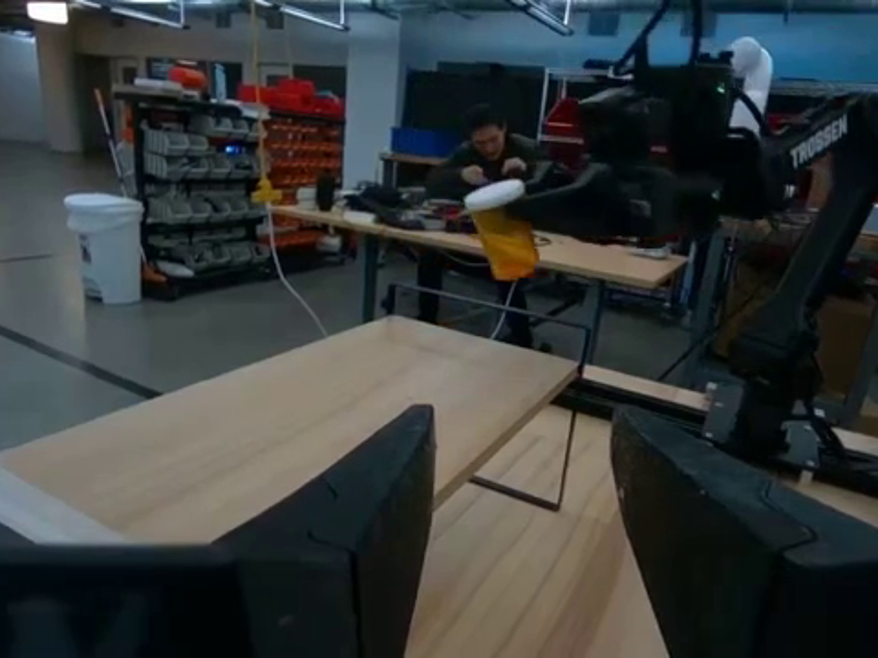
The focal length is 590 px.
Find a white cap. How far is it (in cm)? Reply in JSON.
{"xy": [502, 192], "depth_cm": 44.0}
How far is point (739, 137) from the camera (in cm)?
50.0
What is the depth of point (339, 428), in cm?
36.2
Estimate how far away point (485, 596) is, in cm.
44.6
